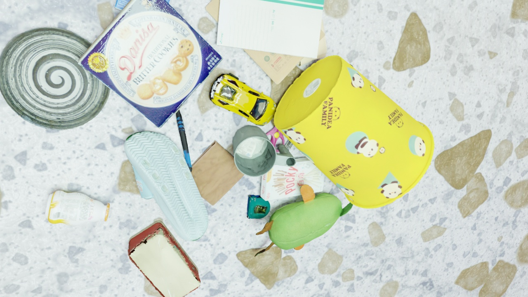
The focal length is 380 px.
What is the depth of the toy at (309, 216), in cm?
88.1
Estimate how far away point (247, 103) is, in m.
0.766
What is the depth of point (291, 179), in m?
0.856
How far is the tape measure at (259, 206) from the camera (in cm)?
87.3
